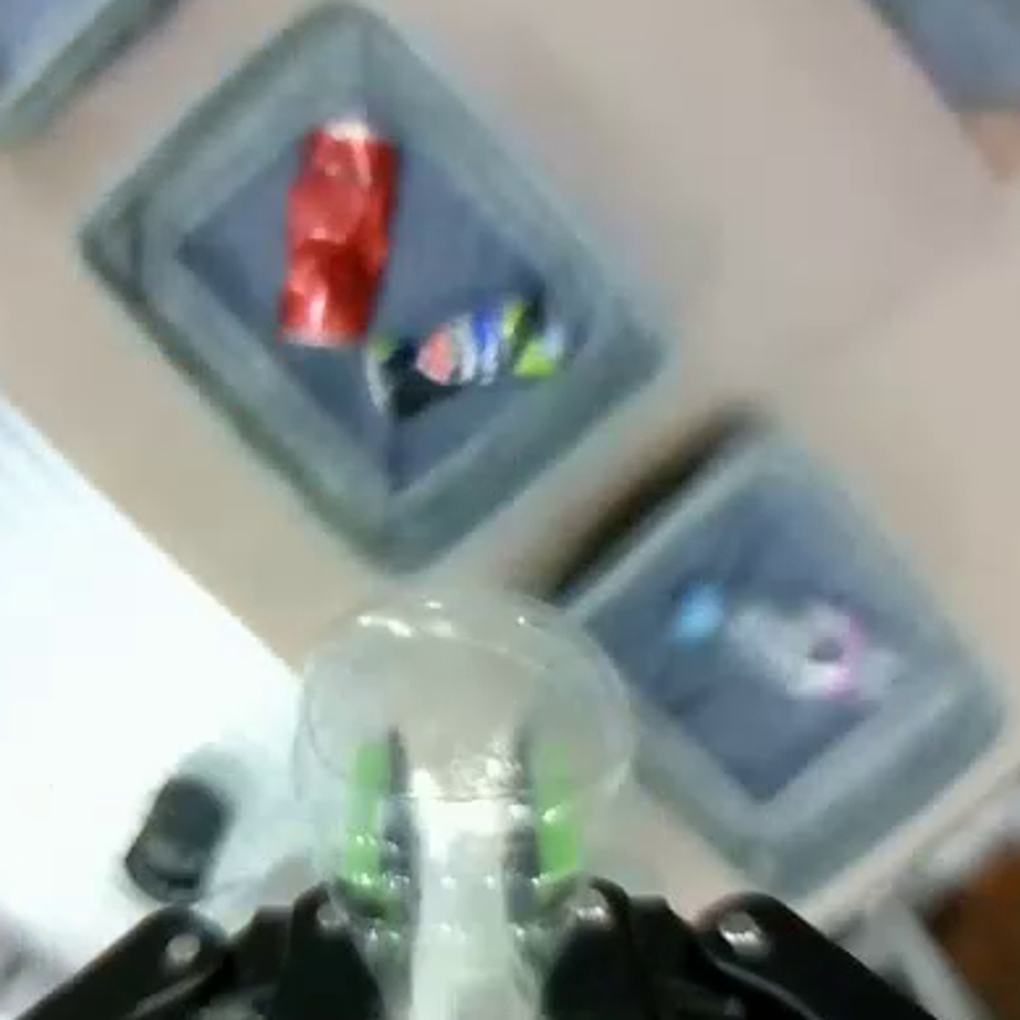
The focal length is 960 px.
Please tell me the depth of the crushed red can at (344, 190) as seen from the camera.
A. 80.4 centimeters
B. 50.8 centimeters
B.
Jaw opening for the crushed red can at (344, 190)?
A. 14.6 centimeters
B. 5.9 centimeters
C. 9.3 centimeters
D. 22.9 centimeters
B.
